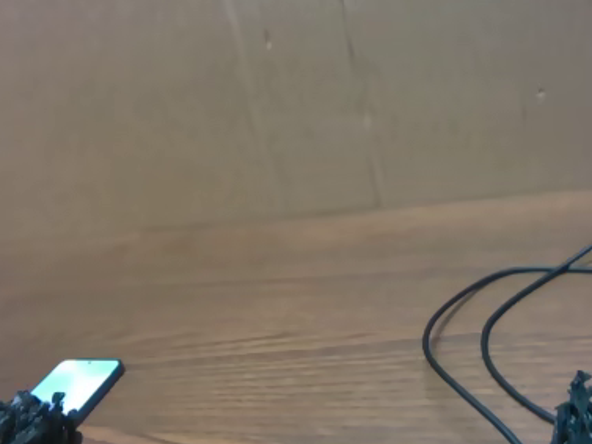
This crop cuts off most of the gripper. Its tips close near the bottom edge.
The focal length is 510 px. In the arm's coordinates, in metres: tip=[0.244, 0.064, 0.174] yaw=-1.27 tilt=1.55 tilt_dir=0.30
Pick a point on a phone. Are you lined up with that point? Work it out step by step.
Phone: pixel (84, 378)
Going straight down, the gripper lands: below the picture
Error right in the picture: about -0.249 m
Error up in the picture: about 0.277 m
Picture right, in the arm's axes = (cos(yaw), sin(yaw)) = (cos(-1.27), sin(-1.27)) = (0.296, -0.955)
Picture up, in the arm's axes = (-sin(yaw), cos(yaw)) = (0.955, 0.296)
Move = error right * picture right + error up * picture up = -0.249 * (0.296, -0.955) + 0.277 * (0.955, 0.296) = (0.191, 0.320) m
Target = tip + move = (0.244, 0.064) + (0.191, 0.320) = (0.435, 0.384) m
Length of the move = sqrt(0.191^2 + 0.320^2) = 0.373 m
Lined up (within 0.02 m)? 0.373 >= 0.02, so no
